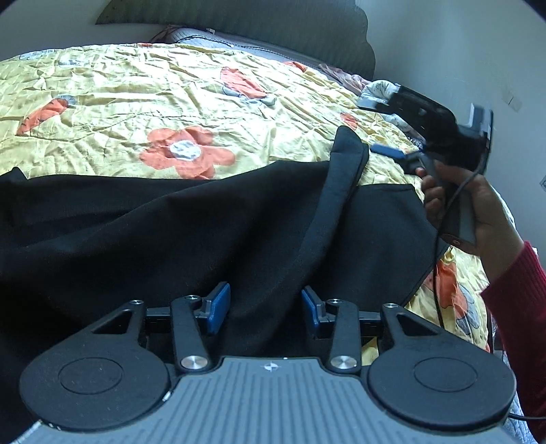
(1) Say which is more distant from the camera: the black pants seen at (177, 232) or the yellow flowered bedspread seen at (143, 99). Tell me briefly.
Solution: The yellow flowered bedspread is further away.
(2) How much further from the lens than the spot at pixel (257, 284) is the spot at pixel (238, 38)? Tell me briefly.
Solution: Approximately 94.8cm.
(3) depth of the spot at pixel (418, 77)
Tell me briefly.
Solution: Close to 157.3cm.
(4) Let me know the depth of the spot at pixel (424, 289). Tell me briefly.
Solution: Estimated at 24.4cm.
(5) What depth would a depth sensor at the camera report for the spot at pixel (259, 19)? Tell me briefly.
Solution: About 110.4cm from the camera.
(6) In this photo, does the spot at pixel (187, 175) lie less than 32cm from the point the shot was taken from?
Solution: yes
